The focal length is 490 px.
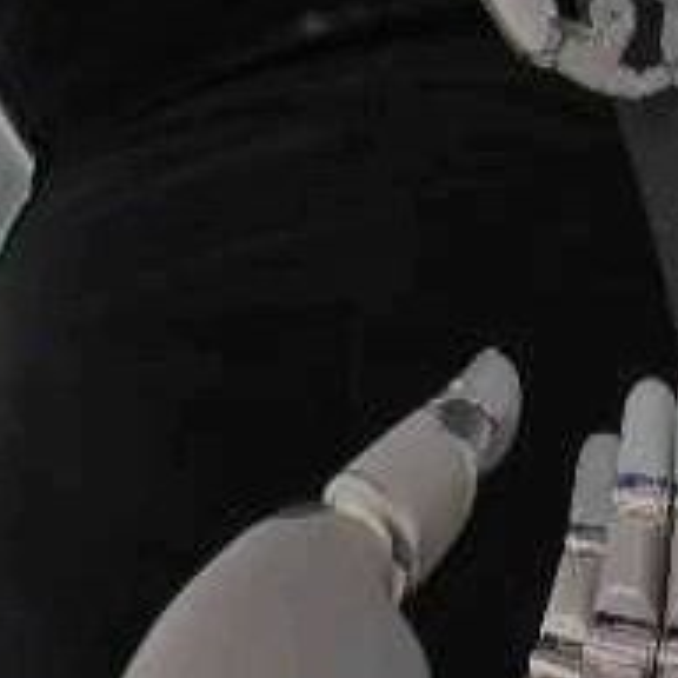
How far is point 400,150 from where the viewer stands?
1.111 m

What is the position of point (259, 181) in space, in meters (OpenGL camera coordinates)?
(-0.203, 0.320, -1.245)

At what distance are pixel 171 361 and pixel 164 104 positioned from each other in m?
1.075

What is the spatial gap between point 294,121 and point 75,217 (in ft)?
2.567

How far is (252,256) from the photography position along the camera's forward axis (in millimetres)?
1077

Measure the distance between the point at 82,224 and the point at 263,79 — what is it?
66.2cm

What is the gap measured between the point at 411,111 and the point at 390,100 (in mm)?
88

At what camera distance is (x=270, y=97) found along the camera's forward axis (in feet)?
4.902

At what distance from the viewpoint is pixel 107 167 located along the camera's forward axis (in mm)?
1680

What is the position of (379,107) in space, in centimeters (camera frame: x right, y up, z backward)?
(8.6, 48.6, -125.7)

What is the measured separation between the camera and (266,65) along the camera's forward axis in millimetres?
1590

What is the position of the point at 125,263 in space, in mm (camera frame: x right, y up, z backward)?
(-562, 184, -1269)

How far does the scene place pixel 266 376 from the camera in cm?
86.1

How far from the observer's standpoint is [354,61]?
1459 millimetres

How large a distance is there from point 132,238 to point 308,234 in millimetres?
578

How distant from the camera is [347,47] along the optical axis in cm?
153.0

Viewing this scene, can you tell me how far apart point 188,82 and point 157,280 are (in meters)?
0.786

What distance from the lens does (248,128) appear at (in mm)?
1427
